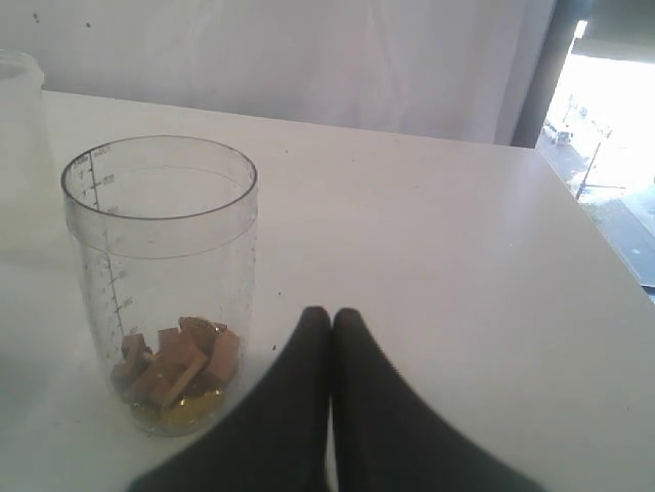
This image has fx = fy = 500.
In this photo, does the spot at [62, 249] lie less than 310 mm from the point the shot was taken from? No.
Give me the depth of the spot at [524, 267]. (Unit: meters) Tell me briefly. The camera sees the spot at [524, 267] at a depth of 0.458 m.
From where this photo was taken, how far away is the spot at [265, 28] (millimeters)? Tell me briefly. Measured from the camera, the spot at [265, 28] is 719 mm away.
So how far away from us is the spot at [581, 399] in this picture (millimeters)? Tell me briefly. In camera coordinates, the spot at [581, 399] has a depth of 330 mm.
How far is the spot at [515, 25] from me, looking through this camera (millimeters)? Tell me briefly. From the viewpoint of this photo, the spot at [515, 25] is 696 mm away.
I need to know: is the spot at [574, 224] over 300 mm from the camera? Yes.
